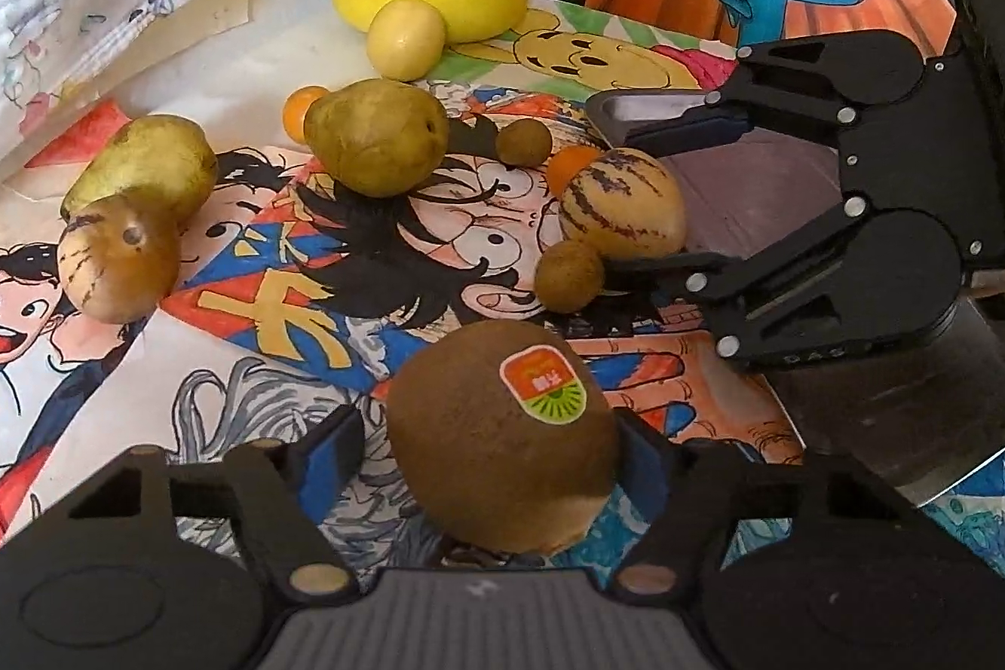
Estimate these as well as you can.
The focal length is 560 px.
In reality, the green-yellow fruit at x=380, y=133 is 61mm wide.
The brown kiwi at x=510, y=481 is roughly 51mm across.
Along the camera's viewing axis, the green-yellow fruit at x=380, y=133 is 229mm out.
